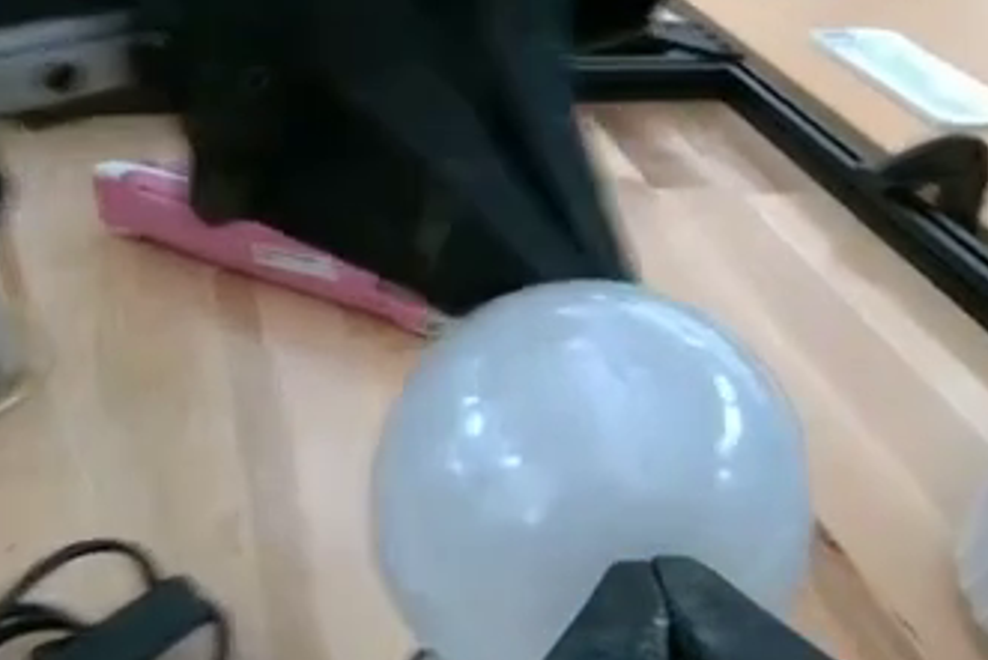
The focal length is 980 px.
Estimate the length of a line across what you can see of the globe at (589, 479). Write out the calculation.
Actual size ≈ 5.9 cm
Edges: (380, 564), (787, 400)
Size in pixels = sqrt((787 - 380)^2 + (564 - 400)^2) = 439 px
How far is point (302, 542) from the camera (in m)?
0.284
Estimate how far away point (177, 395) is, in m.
0.329
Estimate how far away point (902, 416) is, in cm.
36.6
